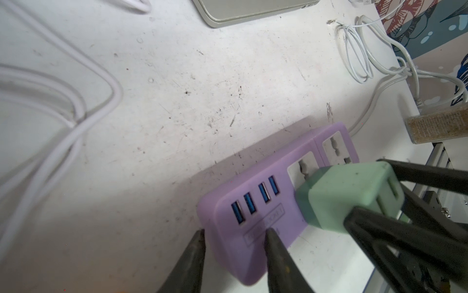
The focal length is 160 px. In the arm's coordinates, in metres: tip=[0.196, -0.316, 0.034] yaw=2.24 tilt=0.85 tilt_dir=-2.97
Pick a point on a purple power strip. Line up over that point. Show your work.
Purple power strip: pixel (234, 234)
Where the gripper would land: (233, 236)
Gap right in the picture ≈ -0.001 m
Gap up in the picture ≈ 0.002 m
Picture right, in the arm's axes = (cos(yaw), sin(yaw)) = (cos(2.24), sin(2.24)) = (-0.620, 0.784)
Picture up, in the arm's axes = (-sin(yaw), cos(yaw)) = (-0.784, -0.620)
Move = gap right × picture right + gap up × picture up = -0.001 × (-0.620, 0.784) + 0.002 × (-0.784, -0.620) = (-0.001, -0.002) m
Goal = tip + move = (0.196, -0.316) + (-0.001, -0.002) = (0.195, -0.318) m
Length of the move = √((-0.001)² + (-0.002)²) = 0.002 m
Already lined up (within 0.02 m)? 0.002 < 0.02, so yes
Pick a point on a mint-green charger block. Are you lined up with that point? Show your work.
Mint-green charger block: pixel (340, 187)
Where the gripper would land: (233, 236)
Gap right in the picture ≈ 0.055 m
Gap up in the picture ≈ 0.026 m
Picture right, in the arm's axes = (cos(yaw), sin(yaw)) = (cos(2.24), sin(2.24)) = (-0.620, 0.784)
Picture up, in the arm's axes = (-sin(yaw), cos(yaw)) = (-0.784, -0.620)
Move = gap right × picture right + gap up × picture up = 0.055 × (-0.620, 0.784) + 0.026 × (-0.784, -0.620) = (-0.054, 0.027) m
Goal = tip + move = (0.196, -0.316) + (-0.054, 0.027) = (0.142, -0.289) m
Length of the move = √((-0.054)² + 0.027²) = 0.060 m
Lined up (within 0.02 m)? 0.060 ≥ 0.02, so no
